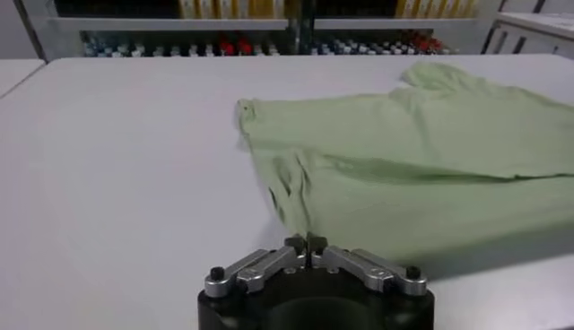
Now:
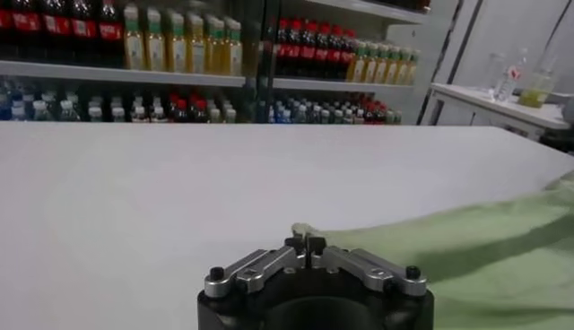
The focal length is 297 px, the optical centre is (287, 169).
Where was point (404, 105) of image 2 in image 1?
[464, 42]
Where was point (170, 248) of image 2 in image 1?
[189, 134]
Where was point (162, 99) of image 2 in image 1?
[214, 47]
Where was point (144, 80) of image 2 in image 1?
[196, 28]
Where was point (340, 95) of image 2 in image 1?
[390, 34]
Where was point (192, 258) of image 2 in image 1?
[202, 139]
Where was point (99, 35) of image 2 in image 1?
out of view
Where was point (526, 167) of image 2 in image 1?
[557, 91]
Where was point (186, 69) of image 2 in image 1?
[233, 15]
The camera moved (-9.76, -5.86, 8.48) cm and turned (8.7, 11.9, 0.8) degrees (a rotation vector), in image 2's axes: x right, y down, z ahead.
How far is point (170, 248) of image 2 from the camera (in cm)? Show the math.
In image 1: (189, 134)
Lens distortion: small
Without the rotation = (189, 134) rotated by (-8.7, -11.9, -0.8) degrees = (115, 180)
Disparity in y = 180 - 248 = -68 px
Pixels from centre = 180 - 169 = 11 px
Depth = (focal length * move down - pixels from centre * move ahead) / disparity = (297 * (-5.86) - 11 * 8.48) / (-68) = (-1740.42 - 93.28) / (-68) = -1833.7 / (-68) = 27.0 cm
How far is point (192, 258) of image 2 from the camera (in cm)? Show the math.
In image 1: (202, 139)
Lens distortion: small
Without the rotation = (202, 139) rotated by (-8.7, -11.9, -0.8) degrees = (130, 185)
Disparity in y = 185 - 258 = -73 px
Pixels from centre = 185 - 169 = 16 px
Depth = (focal length * move down - pixels from centre * move ahead) / disparity = (297 * (-5.86) - 16 * 8.48) / (-73) = (-1740.42 - 135.68) / (-73) = -1876.1 / (-73) = 25.7 cm
